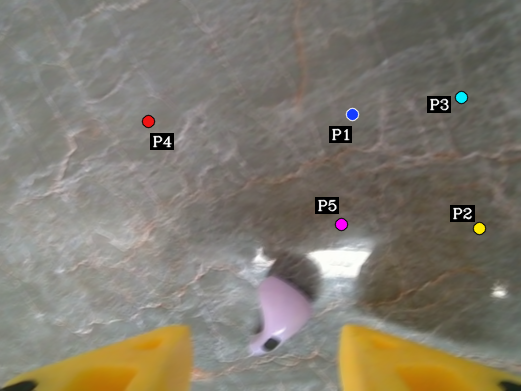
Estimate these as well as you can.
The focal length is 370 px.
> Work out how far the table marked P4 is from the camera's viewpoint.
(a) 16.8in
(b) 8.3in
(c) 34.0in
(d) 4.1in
(d) 4.1in
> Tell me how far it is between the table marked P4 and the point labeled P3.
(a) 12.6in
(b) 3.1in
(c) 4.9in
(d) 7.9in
(b) 3.1in
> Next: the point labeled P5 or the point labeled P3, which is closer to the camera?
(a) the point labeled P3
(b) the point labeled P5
(a) the point labeled P3
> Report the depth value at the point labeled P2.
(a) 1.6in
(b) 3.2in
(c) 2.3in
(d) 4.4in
(b) 3.2in
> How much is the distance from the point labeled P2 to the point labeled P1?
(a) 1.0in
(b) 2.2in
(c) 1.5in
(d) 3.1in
(c) 1.5in
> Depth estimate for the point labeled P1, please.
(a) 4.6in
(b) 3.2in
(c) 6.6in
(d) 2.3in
(b) 3.2in
